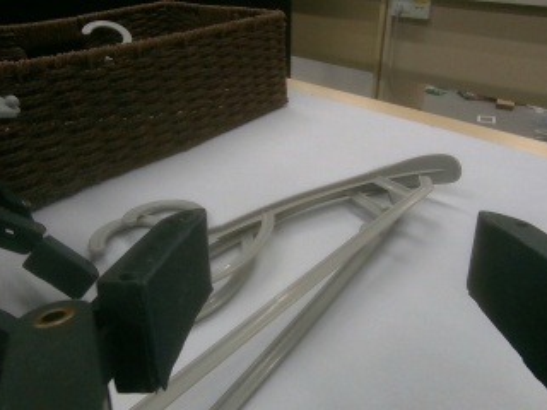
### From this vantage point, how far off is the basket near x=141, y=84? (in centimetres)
38.2

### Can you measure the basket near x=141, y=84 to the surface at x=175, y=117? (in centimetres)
5.0

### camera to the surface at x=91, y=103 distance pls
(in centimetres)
35.7

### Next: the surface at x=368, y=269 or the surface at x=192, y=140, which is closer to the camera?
surface at x=368, y=269

